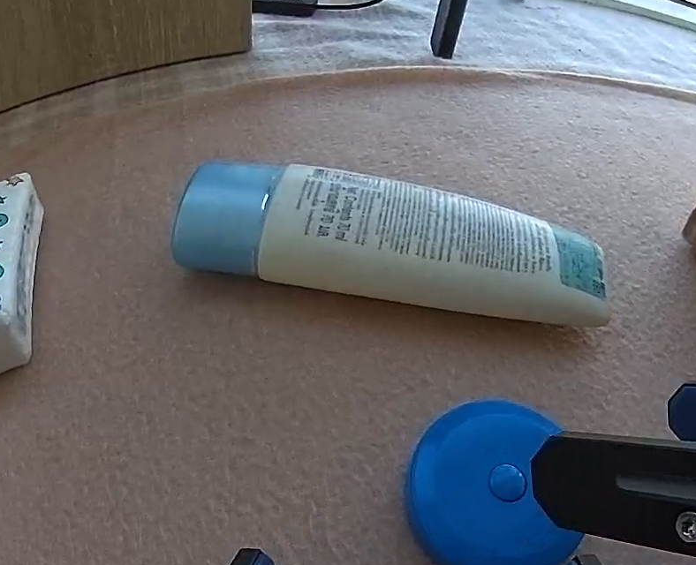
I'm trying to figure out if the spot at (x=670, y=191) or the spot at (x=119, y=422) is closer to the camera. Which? The spot at (x=119, y=422)
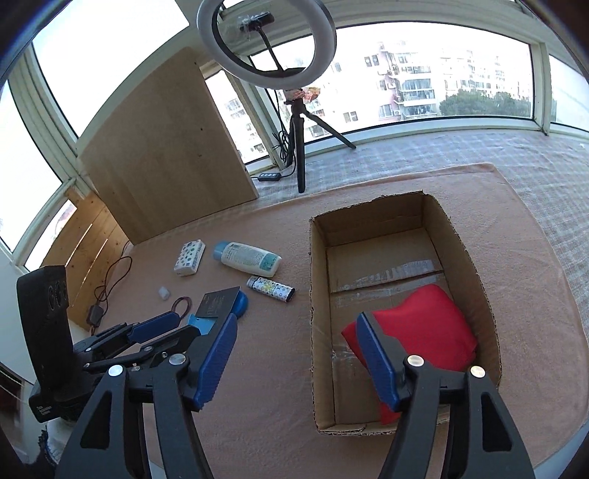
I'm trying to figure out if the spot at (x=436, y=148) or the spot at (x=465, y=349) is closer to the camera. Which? The spot at (x=465, y=349)
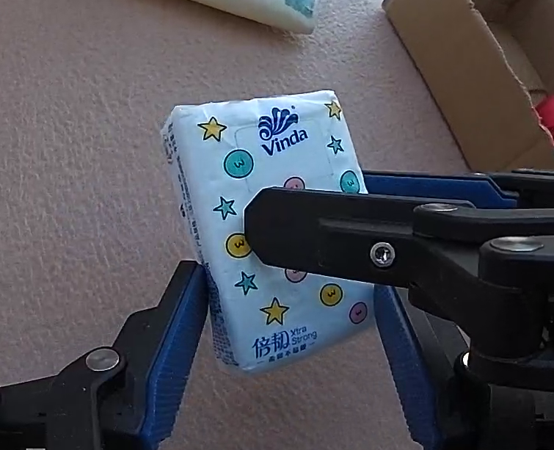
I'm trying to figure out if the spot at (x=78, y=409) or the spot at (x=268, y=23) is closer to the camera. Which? The spot at (x=78, y=409)
